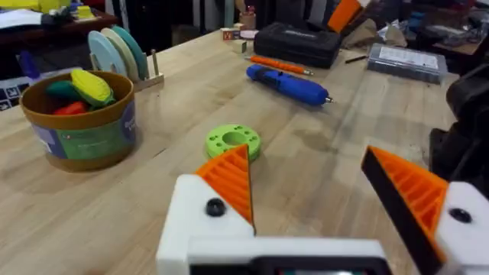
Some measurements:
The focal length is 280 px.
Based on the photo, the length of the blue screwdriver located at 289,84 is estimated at 206 mm.
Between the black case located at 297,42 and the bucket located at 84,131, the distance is 605 mm.
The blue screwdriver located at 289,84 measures 46 mm across.
